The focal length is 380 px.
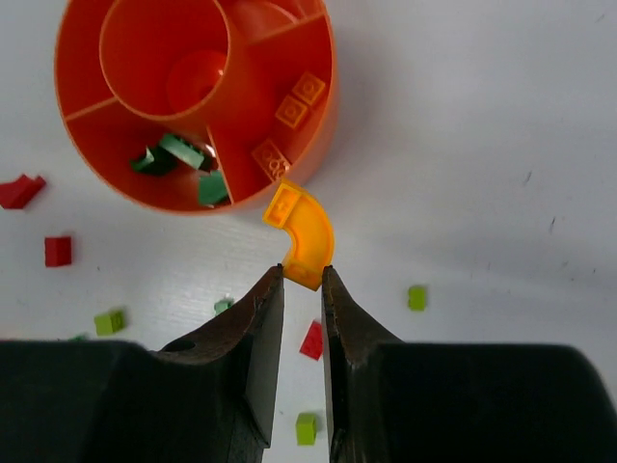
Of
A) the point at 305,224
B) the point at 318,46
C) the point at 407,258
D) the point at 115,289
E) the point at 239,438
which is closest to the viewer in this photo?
the point at 239,438

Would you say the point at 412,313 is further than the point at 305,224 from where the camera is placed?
Yes

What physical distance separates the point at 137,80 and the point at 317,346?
0.672ft

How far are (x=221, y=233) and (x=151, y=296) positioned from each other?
0.076m

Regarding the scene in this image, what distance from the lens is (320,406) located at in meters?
0.288

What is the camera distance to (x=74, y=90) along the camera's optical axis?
205 mm

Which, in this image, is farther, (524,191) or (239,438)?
(524,191)

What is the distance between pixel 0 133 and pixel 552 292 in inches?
17.47

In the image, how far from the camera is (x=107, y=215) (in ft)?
0.981

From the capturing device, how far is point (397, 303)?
0.277 metres

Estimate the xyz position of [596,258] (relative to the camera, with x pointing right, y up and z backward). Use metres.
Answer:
(0.195, -0.020, -0.261)

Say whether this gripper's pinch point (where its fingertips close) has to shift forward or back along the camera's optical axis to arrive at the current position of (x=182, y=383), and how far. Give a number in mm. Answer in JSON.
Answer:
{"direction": "back", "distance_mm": 104}

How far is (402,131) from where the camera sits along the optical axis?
27.1 cm

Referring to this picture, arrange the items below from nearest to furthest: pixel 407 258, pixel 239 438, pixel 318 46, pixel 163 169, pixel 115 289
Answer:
pixel 239 438 → pixel 318 46 → pixel 163 169 → pixel 407 258 → pixel 115 289

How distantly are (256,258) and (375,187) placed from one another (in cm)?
10.3

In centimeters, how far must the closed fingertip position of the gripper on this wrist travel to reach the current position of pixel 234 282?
15.4

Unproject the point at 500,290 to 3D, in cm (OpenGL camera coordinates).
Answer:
(13.2, -4.4, -26.9)

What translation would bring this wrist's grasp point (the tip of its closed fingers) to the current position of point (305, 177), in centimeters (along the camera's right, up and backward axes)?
(-0.1, 4.9, -8.0)

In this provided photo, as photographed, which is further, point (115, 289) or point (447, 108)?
point (115, 289)

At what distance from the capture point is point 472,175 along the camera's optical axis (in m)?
0.267

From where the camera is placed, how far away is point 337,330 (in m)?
0.085

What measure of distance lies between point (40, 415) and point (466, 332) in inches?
11.10

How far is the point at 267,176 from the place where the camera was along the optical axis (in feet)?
0.827

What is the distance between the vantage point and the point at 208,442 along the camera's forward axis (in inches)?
2.37

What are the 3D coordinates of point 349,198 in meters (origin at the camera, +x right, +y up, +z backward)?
(0.024, 0.023, -0.278)

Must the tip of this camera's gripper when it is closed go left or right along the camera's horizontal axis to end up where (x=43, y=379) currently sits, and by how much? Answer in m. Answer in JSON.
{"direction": "left", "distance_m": 0.018}

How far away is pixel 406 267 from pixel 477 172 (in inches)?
3.31
